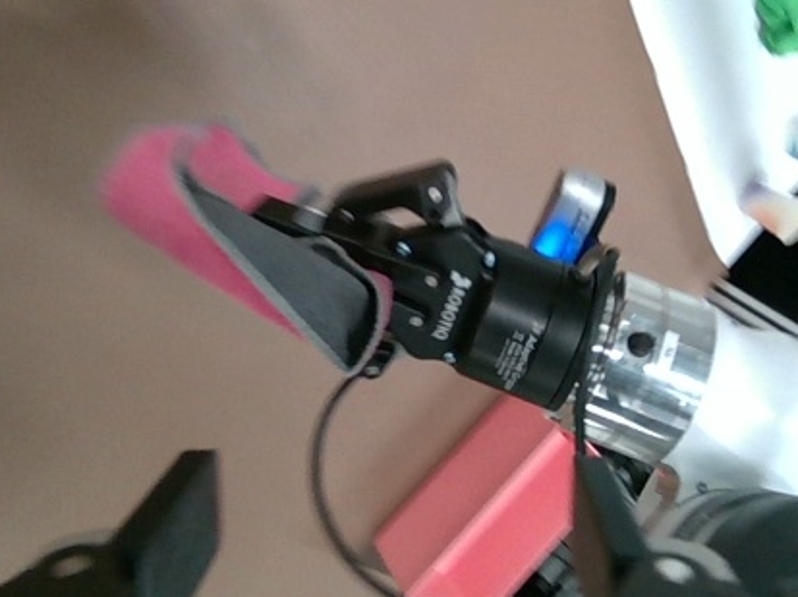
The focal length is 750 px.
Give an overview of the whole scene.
A black robotic gripper on a silver and white arm holds a folded pink and grey cloth over a plain brown surface. A red box-shaped object sits below the arm, and part of a white surface with a few items, including something green, shows at the upper right. Dark gripper fingers are partly visible along the bottom edge.
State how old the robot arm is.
I can't tell the robot arm's age from this photo.
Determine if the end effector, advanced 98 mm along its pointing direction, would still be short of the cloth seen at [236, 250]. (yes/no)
Yes.
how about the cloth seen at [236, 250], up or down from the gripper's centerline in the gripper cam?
up
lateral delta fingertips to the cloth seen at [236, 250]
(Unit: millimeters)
left: 75
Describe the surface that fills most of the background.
It is a plain, brownish surface.
